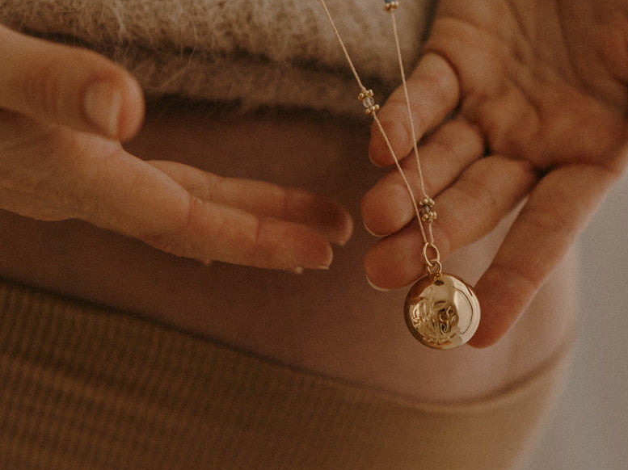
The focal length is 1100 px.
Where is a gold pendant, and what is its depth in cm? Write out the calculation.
Location: (441, 311)
Opposite edges: (416, 282), (467, 341)
Apparent span = √((467 − 416)² + (341 − 282)²) = 78 px
Physical span ≈ 2.0 cm
Distance from the camera = focal length × physical span / apparent span = 1100 × 2.0 / 78 = 28.2 cm
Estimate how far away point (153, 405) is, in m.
0.316
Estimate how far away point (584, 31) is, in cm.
33.9
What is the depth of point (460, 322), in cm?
28.2
